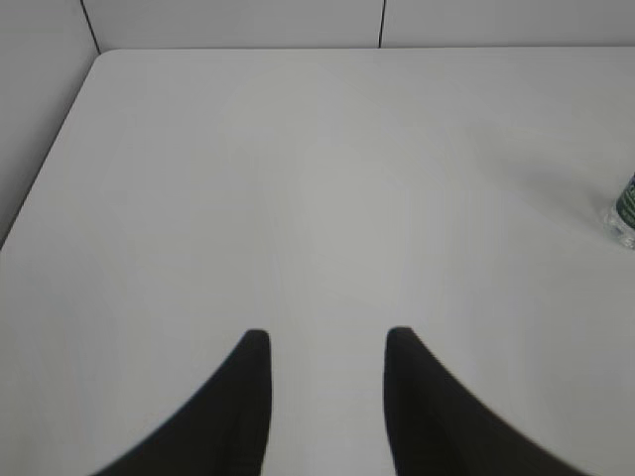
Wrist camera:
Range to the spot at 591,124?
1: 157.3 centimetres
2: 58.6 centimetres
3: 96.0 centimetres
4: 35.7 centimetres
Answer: 2
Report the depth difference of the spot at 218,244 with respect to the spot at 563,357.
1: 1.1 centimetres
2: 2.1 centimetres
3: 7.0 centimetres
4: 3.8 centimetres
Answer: 3
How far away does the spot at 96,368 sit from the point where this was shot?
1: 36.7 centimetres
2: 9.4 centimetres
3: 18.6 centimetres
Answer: 1
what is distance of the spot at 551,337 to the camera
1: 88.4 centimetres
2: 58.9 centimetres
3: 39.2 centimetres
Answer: 3
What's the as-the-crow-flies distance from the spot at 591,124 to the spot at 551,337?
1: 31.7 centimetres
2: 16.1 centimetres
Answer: 1
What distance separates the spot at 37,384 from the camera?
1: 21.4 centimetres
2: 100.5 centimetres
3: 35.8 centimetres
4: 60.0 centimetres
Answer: 3
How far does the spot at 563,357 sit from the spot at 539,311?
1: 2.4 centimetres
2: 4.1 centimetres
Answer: 2
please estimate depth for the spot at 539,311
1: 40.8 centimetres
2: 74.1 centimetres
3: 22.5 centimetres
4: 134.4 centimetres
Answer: 1
